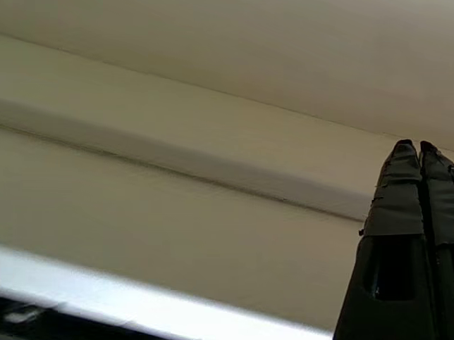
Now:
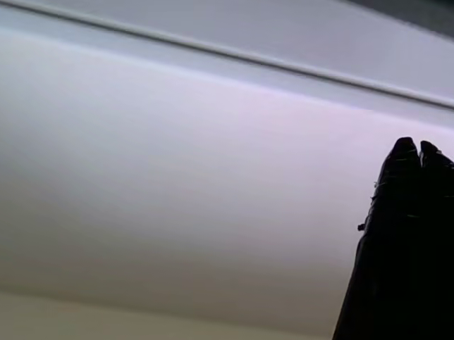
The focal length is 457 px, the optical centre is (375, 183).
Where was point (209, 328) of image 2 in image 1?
[312, 294]
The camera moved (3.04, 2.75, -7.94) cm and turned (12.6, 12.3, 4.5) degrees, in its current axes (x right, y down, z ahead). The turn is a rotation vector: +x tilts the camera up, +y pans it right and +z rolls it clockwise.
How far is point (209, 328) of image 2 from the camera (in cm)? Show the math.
In image 1: (312, 294)
Lens distortion: small
With the camera's turn undone = (312, 294) rotated by (-12.6, -12.3, -4.5) degrees = (211, 428)
Disparity in y = 428 - 328 = 100 px
Pixels from centre = 428 - 183 = 245 px
Depth = (focal length * move down - pixels from centre * move ahead) / disparity = (457 * 2.75 - 245 * (-7.94)) / 100 = (1256.75 - (-1945.3)) / 100 = 3202.05 / 100 = 32.0 cm
